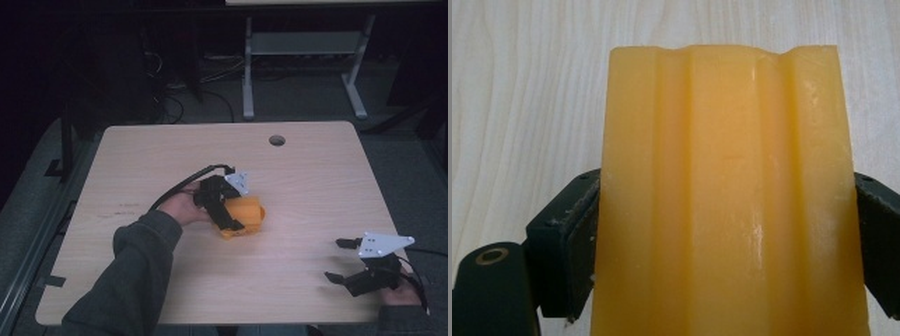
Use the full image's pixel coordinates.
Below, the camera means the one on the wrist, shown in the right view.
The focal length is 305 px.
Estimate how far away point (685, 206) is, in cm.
7.6
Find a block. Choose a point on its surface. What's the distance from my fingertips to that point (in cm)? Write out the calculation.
Where the fingertips would meet: pixel (720, 188), depth: about 11.4 cm
Block: pixel (727, 195), depth: about 7.6 cm
Forward = object depth - fingertip depth = 7.6 - 11.4 = -3.8 cm
Right of the fingertips: about -0.1 cm
Down from the fingertips: about -0.1 cm
Distance = sqrt(forward^2 + right^2 + down^2) = sqrt((-3.8)^2 + (-0.1)^2 + (-0.1)^2) = 3.8 cm
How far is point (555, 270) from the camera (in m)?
0.066
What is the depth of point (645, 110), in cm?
8.3
